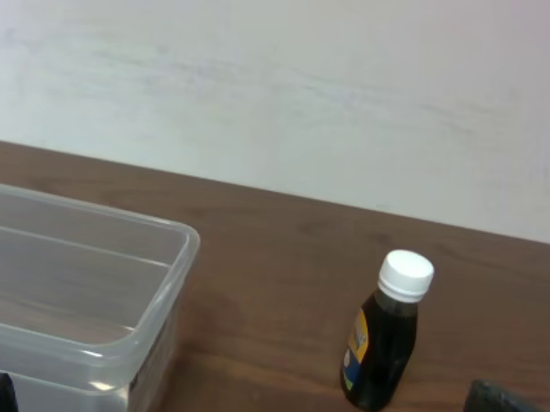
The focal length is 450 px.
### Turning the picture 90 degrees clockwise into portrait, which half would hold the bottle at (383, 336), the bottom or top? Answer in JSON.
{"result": "bottom"}

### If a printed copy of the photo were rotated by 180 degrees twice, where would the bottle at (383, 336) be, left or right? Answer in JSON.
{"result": "right"}

